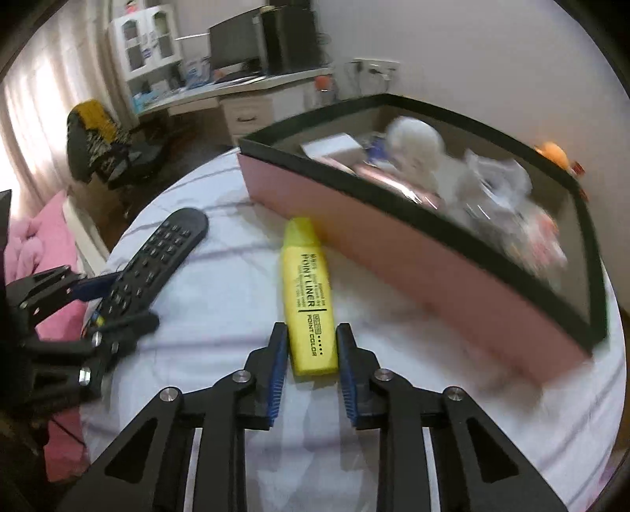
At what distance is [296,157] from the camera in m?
0.134

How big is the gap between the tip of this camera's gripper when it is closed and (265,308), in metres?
0.030

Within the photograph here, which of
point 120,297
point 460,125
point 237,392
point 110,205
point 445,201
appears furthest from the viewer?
point 110,205

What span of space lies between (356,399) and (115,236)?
1.984 metres

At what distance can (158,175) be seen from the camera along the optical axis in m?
1.731

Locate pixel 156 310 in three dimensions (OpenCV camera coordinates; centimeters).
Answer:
(-10.2, 2.7, 13.7)

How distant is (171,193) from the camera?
0.762 ft

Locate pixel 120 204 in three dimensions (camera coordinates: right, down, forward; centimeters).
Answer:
(-162.2, -55.8, 155.2)

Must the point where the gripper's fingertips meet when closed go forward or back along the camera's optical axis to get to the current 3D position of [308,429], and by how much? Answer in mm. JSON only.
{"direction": "back", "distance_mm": 37}

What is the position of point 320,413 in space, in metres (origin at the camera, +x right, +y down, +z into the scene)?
(0.005, 0.065, 0.097)

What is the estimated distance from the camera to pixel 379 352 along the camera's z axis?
0.371 ft

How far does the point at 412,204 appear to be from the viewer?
9.8 centimetres

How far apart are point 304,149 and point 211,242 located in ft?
0.402

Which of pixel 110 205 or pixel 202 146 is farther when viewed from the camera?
pixel 202 146

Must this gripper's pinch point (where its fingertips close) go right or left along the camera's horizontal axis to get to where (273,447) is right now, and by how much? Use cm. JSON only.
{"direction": "left", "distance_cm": 1.8}

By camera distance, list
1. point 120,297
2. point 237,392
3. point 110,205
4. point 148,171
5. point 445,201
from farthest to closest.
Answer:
1. point 110,205
2. point 148,171
3. point 445,201
4. point 120,297
5. point 237,392

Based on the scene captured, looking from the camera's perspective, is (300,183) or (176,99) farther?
(176,99)

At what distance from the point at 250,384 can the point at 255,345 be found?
0.159ft

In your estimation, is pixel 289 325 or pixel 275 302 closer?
pixel 289 325

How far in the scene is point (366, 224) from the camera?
12.5 cm

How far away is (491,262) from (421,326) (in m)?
0.053

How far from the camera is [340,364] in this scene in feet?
0.311

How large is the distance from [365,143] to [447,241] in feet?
0.709

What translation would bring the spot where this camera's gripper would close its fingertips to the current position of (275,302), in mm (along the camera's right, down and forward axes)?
(-21, -18, 6)

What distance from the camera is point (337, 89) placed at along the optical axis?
1.073 m

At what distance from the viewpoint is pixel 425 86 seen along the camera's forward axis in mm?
819

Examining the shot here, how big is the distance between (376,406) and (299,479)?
5.5 centimetres
